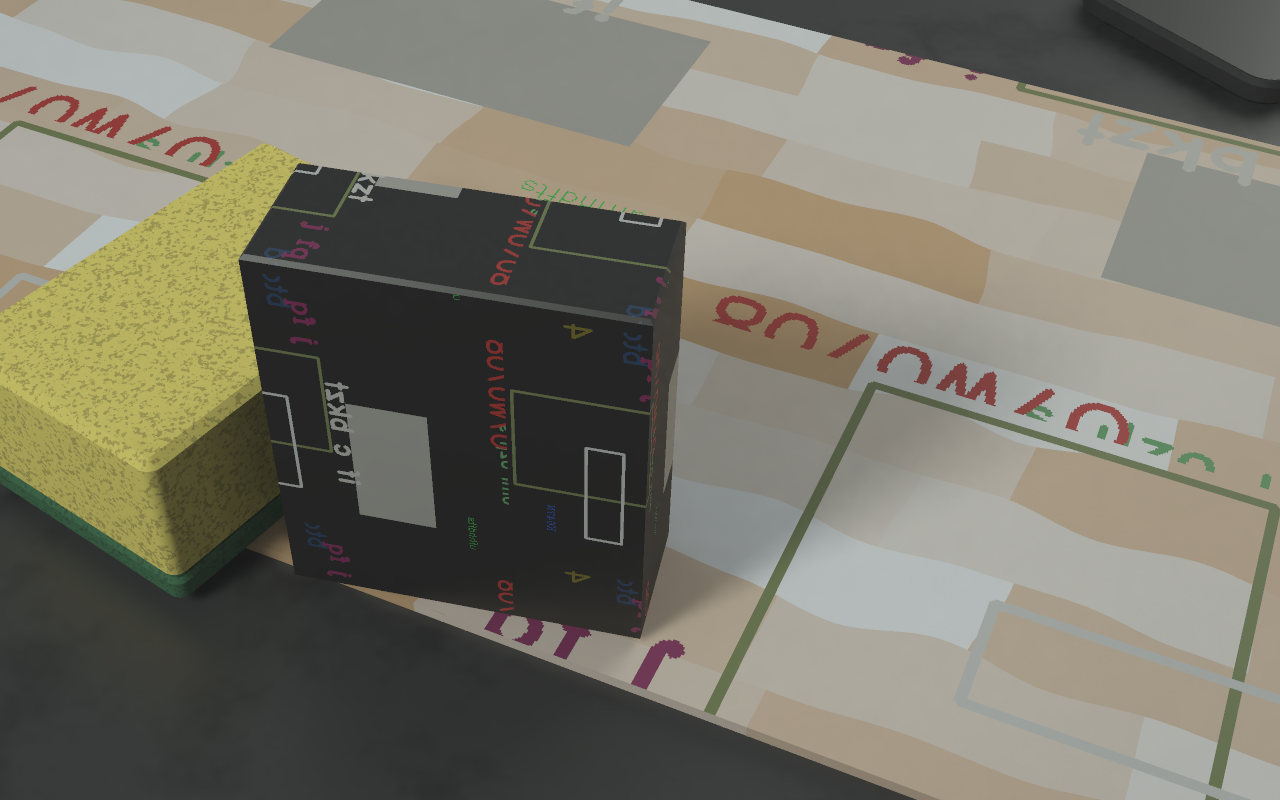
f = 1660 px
* **farther from viewpoint the box located at <470, 392> vs the spot at <459, 21>:** spot at <459, 21>
* **the spot at <86, 416> distance to camera (mm):** 322
* **lens-to-spot at <310, 365> distance (mm):** 302
* **the spot at <527, 796> distance from lens (mm):** 312
* **true distance the spot at <352, 418> to the box located at <470, 392> (mm):** 26
* **measured distance the spot at <162, 102> to the spot at <669, 304> (mm):** 236
